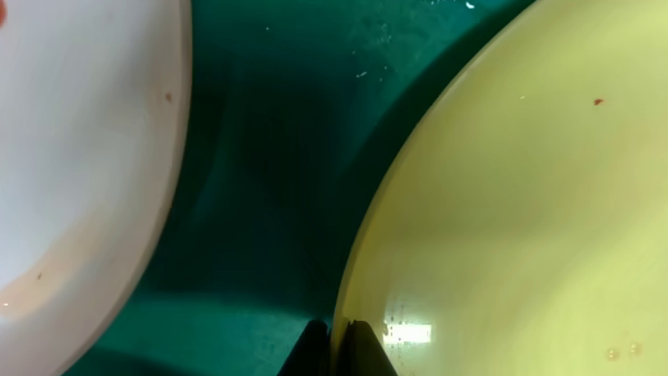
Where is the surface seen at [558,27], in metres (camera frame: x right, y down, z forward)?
(0.046, -0.033, 0.085)

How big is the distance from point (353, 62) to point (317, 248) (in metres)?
0.04

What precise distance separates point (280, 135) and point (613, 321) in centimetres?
9.8

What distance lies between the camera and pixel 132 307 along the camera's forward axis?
0.332 ft

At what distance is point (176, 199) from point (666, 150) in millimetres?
113

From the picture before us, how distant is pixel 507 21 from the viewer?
8.5 cm

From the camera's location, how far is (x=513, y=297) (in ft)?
0.34

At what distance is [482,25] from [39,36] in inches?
3.38

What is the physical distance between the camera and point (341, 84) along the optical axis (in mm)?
86

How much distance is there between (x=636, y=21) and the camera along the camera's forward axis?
86 mm

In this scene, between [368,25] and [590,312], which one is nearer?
[368,25]

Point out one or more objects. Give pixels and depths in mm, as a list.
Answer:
- yellow-green plate (567,193): 96 mm

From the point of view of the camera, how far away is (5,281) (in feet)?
0.31

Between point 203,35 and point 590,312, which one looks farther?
point 590,312

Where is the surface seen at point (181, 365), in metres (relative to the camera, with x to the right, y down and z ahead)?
(-0.039, 0.046, 0.107)

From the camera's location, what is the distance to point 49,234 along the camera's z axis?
90 mm

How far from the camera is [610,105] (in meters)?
0.09
